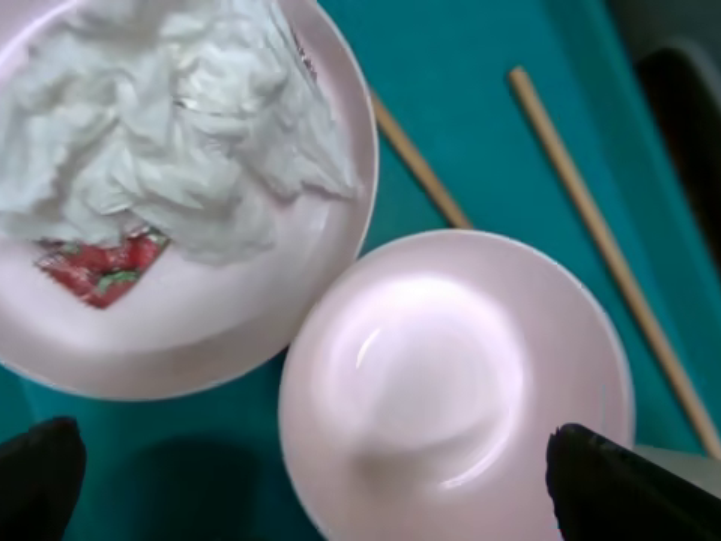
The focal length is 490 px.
How far is the crumpled white tissue near (150, 122) from me, looking through this camera? In cm, please.
Answer:
15.0 cm.
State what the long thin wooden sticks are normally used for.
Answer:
picking up food
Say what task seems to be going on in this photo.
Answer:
clearing up used tableware
Camera distance of the empty white bowl near (452, 374)? In cm, please.
Answer:
20.3 cm.
Tell me the distance between the camera and the white plate near (137, 353). In cm, please.
Answer:
19.1 cm.
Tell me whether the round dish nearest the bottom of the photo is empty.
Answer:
yes, it's empty
